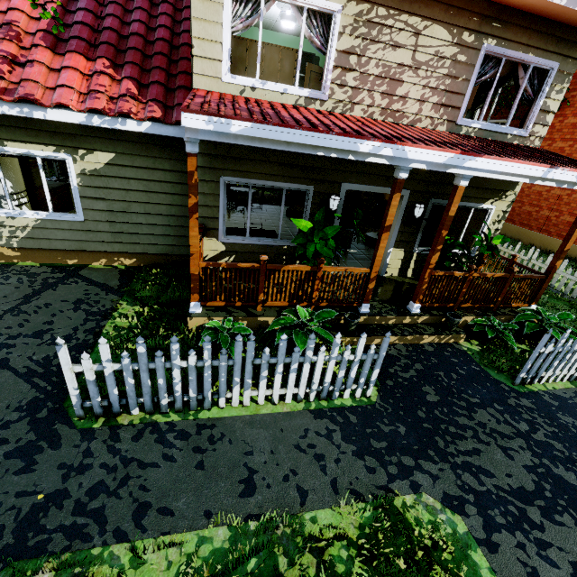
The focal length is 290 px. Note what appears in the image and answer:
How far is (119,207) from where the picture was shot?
661 cm

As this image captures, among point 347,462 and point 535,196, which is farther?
point 535,196

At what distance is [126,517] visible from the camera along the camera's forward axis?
109 inches

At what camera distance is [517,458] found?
3.89 metres

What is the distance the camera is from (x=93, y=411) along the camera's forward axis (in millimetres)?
3715

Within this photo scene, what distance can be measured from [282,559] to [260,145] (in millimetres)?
4695

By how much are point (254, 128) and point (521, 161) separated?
14.7 ft

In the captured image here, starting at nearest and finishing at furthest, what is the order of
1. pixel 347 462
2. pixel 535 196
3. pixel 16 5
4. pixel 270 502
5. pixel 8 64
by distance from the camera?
1. pixel 270 502
2. pixel 347 462
3. pixel 8 64
4. pixel 16 5
5. pixel 535 196

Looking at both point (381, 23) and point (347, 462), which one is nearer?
point (347, 462)

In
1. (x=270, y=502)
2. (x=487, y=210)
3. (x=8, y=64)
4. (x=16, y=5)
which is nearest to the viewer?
(x=270, y=502)

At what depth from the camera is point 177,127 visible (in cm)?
571

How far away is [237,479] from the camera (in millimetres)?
3211

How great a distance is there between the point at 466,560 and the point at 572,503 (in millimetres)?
1768

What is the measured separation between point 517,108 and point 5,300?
857 inches

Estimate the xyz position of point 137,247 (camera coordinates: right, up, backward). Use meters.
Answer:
(-3.72, 1.01, -7.10)

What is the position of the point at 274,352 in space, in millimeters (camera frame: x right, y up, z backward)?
(-247, -1138, -5094)

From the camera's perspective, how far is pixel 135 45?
5910 mm

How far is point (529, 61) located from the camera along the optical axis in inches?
238

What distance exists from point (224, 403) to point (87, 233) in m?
5.52

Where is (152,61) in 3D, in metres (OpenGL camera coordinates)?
(-2.80, 4.68, -5.95)

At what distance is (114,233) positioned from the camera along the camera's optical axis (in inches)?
269

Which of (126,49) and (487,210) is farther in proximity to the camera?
(487,210)

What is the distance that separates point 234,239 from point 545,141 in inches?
671
